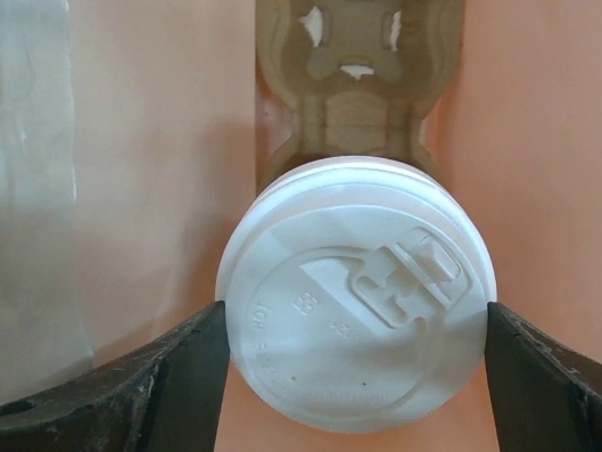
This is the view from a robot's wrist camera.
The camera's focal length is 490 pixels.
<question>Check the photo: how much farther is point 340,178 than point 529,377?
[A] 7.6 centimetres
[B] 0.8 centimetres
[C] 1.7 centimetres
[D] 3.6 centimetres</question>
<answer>D</answer>
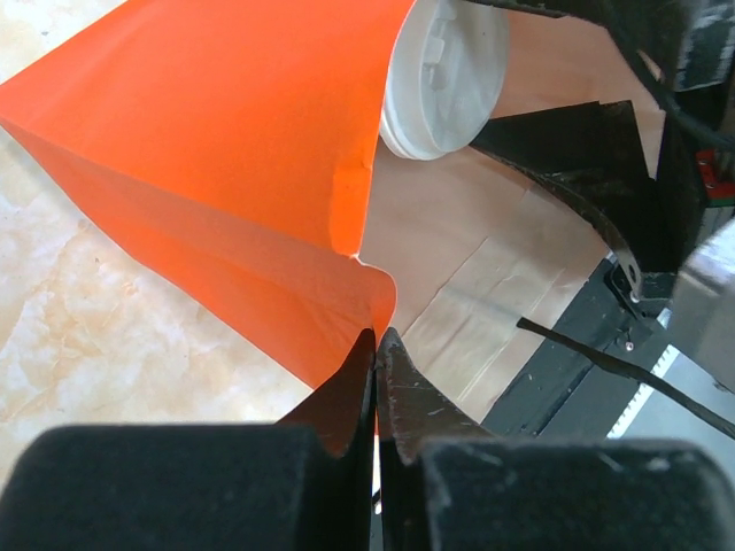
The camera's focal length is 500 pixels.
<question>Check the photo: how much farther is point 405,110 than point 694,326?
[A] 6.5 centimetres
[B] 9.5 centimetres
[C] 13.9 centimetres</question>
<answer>B</answer>
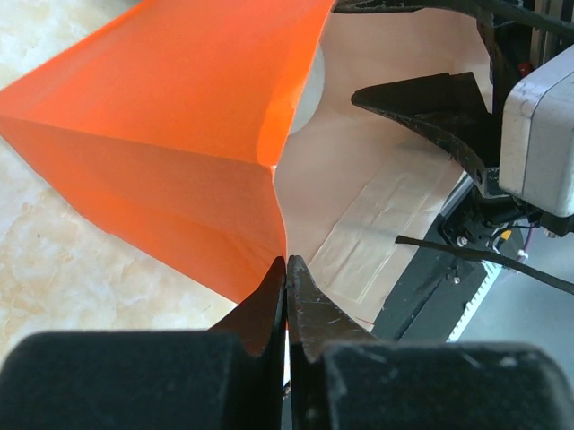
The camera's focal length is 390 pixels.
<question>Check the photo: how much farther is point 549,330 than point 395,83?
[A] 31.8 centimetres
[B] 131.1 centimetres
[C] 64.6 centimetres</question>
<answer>A</answer>
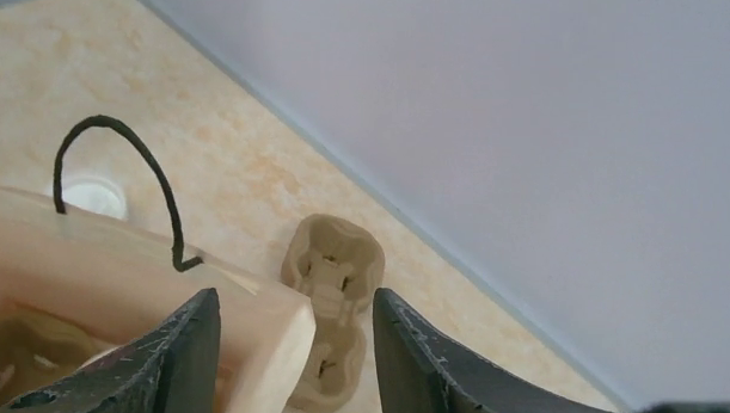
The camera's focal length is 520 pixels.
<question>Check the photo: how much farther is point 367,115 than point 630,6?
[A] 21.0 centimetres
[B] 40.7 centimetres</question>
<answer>A</answer>
